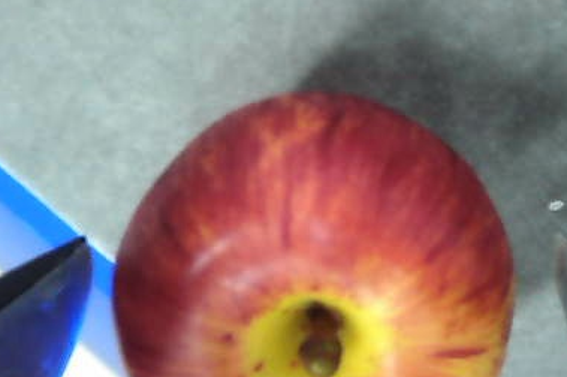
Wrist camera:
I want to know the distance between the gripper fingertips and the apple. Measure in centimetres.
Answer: Looks like 3.2 cm.
